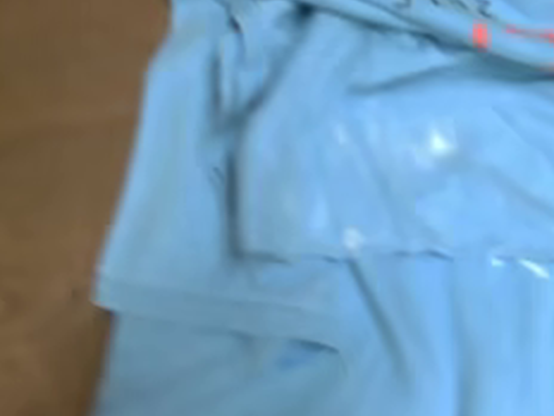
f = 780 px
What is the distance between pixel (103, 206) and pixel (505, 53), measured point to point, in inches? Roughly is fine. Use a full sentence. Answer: The estimated distance from pixel (505, 53) to pixel (103, 206) is 9 in.
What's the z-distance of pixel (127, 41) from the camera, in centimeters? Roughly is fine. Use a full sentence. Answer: Pixel (127, 41) sits 44 cm from the camera.
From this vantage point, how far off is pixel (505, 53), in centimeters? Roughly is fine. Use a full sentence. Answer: Pixel (505, 53) is at a depth of 41 cm.
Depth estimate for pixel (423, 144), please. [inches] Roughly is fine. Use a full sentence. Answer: In camera coordinates, pixel (423, 144) has a depth of 17 in.
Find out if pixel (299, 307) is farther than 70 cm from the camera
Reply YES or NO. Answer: NO.
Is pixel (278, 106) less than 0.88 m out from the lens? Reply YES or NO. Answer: YES.
